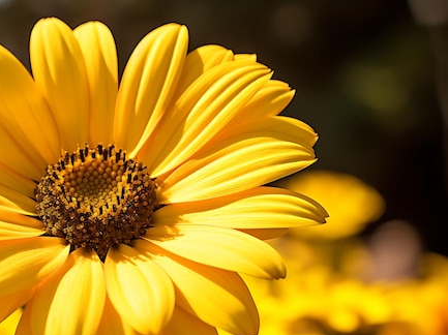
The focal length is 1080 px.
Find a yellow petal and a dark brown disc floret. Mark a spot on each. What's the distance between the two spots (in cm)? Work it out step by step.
Yellow petal: pixel (247, 210), depth ≈ 17.4 cm
Dark brown disc floret: pixel (96, 199), depth ≈ 20.1 cm
Offset across the image ≈ 2.5 cm
Depth offset = 20.1 - 17.4 = 2.7 cm
Distance = √(offset across the image² + depth offset²) = √(2.5² + 2.7²) = 3.7 cm
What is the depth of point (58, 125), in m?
0.198
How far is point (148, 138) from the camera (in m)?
0.198
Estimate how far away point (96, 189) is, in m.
0.205
